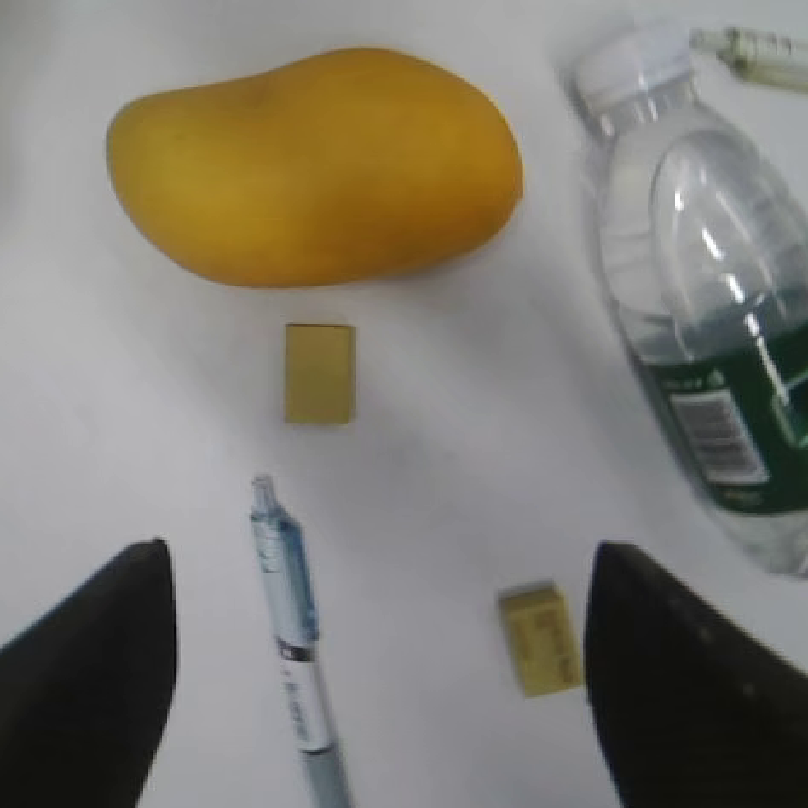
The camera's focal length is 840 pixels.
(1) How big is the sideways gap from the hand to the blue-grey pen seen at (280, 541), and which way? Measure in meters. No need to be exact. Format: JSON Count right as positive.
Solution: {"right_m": -0.03}
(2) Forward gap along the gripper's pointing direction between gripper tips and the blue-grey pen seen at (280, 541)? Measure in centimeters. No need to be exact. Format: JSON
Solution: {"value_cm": 14}
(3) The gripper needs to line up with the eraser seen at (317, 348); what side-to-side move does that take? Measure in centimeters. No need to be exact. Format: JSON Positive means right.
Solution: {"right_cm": -2}
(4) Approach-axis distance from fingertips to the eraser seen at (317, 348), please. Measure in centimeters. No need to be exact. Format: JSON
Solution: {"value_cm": 15}
